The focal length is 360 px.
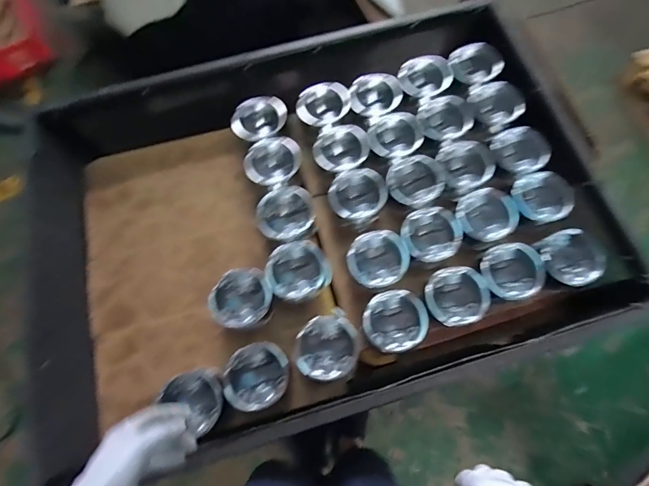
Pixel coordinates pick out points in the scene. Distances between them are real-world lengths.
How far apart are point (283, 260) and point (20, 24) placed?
2.011 meters

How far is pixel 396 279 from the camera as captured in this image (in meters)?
0.703

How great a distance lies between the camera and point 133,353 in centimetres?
76.1

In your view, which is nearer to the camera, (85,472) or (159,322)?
(85,472)

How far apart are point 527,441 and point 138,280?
1.255 m

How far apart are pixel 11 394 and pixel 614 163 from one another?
2.289 metres

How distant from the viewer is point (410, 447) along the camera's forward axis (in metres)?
1.138

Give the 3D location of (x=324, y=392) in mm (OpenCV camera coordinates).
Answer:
(1, 295, 723)

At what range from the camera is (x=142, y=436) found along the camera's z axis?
17.70 inches

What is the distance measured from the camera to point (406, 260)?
71.9 centimetres

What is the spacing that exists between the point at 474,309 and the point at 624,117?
1294mm

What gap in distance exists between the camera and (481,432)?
1.166 metres

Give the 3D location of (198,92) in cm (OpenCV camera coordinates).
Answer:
(-39.2, -46.8, 112.1)

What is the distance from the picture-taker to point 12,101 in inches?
58.26

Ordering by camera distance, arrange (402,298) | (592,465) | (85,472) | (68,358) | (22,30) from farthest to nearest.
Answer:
(22,30), (68,358), (592,465), (402,298), (85,472)

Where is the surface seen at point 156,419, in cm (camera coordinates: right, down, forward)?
(-21.6, 22.7, 47.8)

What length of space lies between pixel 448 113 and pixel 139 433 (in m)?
0.834

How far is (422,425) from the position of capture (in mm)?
1161

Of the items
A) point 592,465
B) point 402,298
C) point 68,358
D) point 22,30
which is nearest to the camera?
point 402,298

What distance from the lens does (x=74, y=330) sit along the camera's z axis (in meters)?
1.233

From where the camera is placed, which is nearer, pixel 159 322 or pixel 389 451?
pixel 159 322

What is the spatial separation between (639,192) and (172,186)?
1.660m

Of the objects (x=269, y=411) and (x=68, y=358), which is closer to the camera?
(x=269, y=411)
